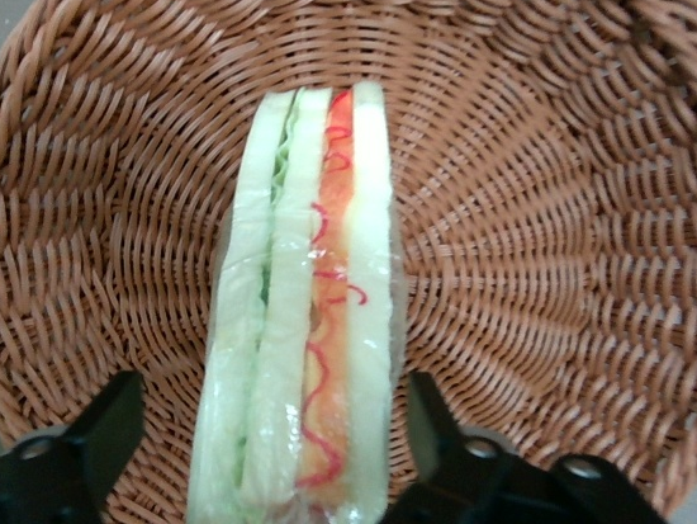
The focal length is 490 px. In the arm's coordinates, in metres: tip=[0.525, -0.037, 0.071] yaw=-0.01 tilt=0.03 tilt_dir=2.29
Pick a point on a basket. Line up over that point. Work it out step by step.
Basket: pixel (541, 53)
Spot straight below the gripper: (278, 383)
Offset right in the image ~ 0.101 m
Offset up in the image ~ 0.114 m
Image right, in the arm's axes = (cos(yaw), sin(yaw)) = (cos(-0.01), sin(-0.01)) = (1.000, -0.010)
Image up, in the arm's axes = (-sin(yaw), cos(yaw)) = (0.010, 1.000)
Move = offset right * image right + offset up * image up = 0.101 * (1.000, -0.010) + 0.114 * (0.010, 1.000) = (0.102, 0.113) m
New position = tip + move = (0.525, -0.037) + (0.102, 0.113) = (0.627, 0.076) m
Length of the move = sqrt(0.102**2 + 0.113**2) = 0.152 m
Already lined up (within 0.02 m)? 0.152 >= 0.02, so no
